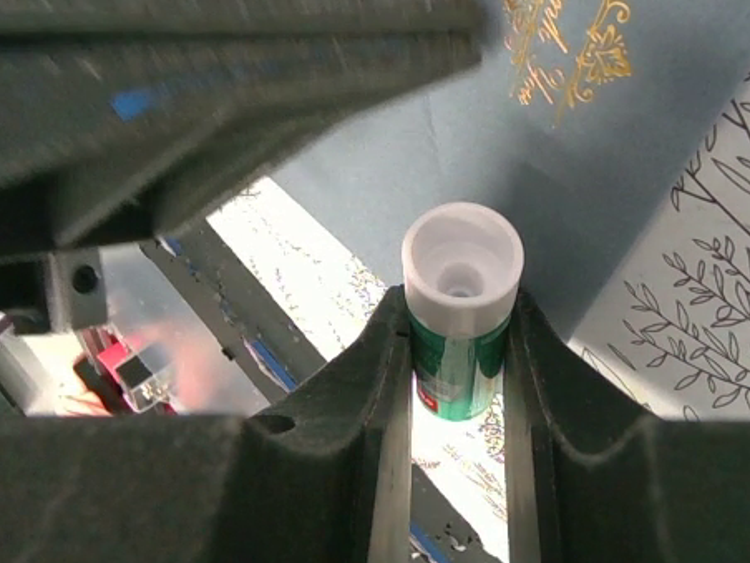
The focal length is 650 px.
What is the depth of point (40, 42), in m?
0.080
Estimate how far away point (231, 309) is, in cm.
33.1
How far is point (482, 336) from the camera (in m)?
0.110
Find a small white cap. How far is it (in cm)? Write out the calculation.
Position in the image: (462, 251)
Endpoints: (462, 203), (462, 337)
Apparent size = 337 - 203 = 134 px
Real size ≈ 2.2 cm
Distance from the camera = focal length * real size / apparent size = 650 * 2.2 / 134 = 10.7 cm
